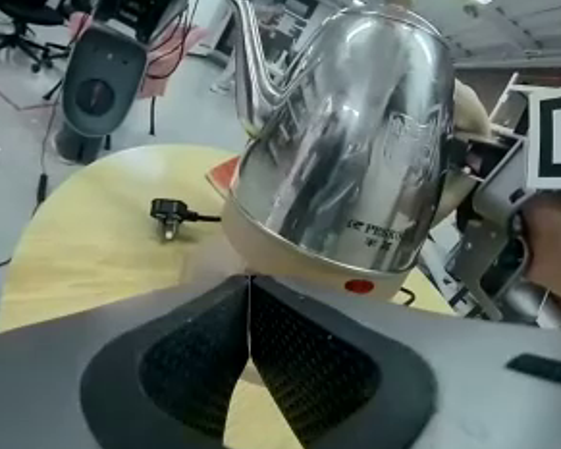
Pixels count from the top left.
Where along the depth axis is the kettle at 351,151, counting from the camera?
From the viewpoint of this photo, the kettle at 351,151 is 16.5 cm away.

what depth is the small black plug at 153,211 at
The small black plug at 153,211 lies at roughly 26.6 cm from the camera.

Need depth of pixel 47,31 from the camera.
The depth of pixel 47,31 is 193.5 cm.

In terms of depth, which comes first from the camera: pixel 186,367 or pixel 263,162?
In the depth comparison of pixel 186,367 and pixel 263,162, the closer one is pixel 186,367.

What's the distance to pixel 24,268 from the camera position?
From the lens, pixel 24,268 is about 16.8 cm away.

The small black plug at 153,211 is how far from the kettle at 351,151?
Between the kettle at 351,151 and the small black plug at 153,211, the distance is 19.4 cm.

